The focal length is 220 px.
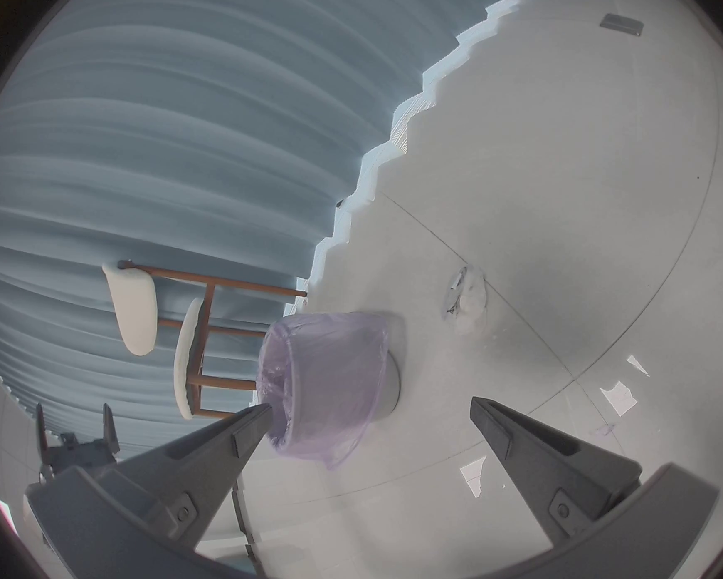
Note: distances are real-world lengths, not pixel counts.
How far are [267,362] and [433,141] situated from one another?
65.0 centimetres

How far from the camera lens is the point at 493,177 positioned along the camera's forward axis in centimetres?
32.5

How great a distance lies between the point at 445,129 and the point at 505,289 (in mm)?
413

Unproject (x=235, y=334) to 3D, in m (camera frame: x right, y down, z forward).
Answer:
(-0.638, 0.221, 0.993)

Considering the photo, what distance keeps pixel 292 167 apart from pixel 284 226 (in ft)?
0.67

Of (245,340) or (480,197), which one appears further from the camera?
(245,340)

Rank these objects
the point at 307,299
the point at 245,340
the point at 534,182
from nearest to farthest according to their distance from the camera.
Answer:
the point at 534,182 < the point at 307,299 < the point at 245,340

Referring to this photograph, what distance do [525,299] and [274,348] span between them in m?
0.47

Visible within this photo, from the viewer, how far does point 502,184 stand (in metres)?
0.31

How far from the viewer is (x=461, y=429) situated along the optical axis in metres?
0.30

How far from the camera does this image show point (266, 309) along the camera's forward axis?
969 millimetres

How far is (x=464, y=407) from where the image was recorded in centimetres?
30.4

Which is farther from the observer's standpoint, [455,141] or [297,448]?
[455,141]

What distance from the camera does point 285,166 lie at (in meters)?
0.59

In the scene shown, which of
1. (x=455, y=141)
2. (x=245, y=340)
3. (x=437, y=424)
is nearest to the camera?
(x=437, y=424)

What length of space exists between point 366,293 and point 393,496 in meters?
0.51

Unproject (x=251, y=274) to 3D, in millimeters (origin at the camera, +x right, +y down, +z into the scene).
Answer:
(-444, -61, 819)

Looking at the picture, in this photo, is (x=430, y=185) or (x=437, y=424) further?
(x=430, y=185)

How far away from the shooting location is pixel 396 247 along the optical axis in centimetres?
51.5

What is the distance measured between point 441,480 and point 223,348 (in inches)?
42.87

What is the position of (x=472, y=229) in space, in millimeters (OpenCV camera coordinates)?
(198, -109, 354)

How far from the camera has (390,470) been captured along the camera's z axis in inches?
15.14

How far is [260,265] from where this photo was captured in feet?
2.44
